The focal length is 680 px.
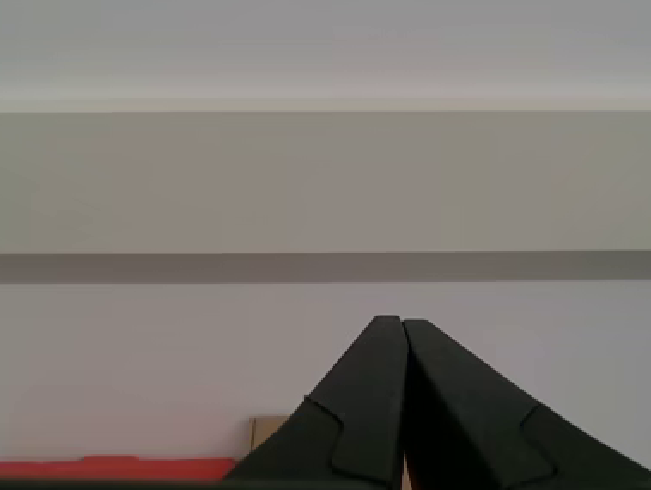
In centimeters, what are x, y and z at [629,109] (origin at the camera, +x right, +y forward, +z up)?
(19.2, 42.2, 8.6)

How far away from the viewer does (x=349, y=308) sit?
19.66 inches

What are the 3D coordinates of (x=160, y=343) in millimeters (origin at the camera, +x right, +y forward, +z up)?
(-123, 511, -73)

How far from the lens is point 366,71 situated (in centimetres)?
41.6

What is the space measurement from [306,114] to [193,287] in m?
0.154

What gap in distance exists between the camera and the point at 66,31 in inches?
15.47

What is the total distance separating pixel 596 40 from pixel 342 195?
0.185m

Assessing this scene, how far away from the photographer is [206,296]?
48.9cm

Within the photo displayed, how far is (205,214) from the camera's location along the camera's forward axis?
444 mm

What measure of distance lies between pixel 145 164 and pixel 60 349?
175 mm

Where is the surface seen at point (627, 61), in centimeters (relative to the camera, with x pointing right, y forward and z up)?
(18.7, 41.4, 11.4)

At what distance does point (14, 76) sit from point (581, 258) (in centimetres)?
39.0

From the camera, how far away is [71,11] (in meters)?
0.387

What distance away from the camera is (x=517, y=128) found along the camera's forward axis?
428 millimetres

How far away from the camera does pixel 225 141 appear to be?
422 mm

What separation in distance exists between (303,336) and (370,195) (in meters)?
0.126

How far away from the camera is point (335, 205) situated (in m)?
0.451

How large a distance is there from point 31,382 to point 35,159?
0.640ft
